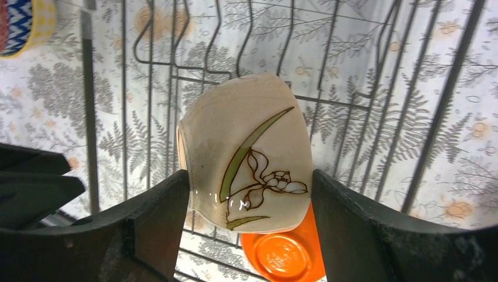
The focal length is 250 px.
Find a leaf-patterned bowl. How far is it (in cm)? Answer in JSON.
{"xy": [244, 148], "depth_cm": 13.4}
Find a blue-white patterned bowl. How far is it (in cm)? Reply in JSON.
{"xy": [17, 35], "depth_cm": 27.5}
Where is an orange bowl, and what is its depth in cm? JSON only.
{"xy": [284, 254], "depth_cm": 22.8}
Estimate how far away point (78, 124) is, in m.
0.368
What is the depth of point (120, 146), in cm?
35.6
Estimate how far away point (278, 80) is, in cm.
15.3
